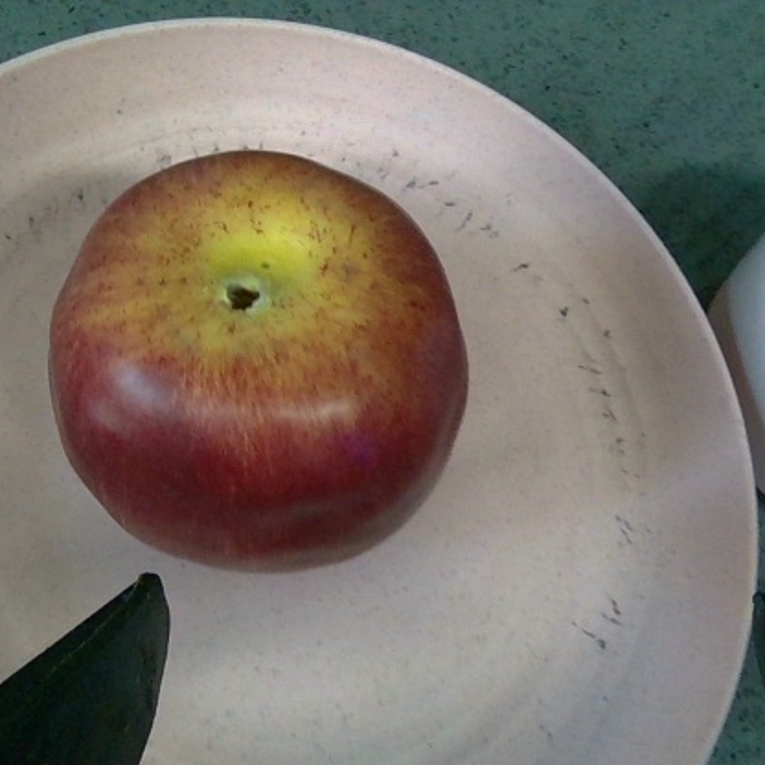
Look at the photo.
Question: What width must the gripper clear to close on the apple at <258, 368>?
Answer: 72 mm

